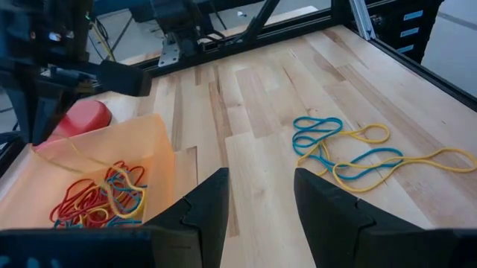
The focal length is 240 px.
In 3D, how far are the fingertips from the bin at (71, 149)? Report lengths in cm. -> 35.2 centimeters
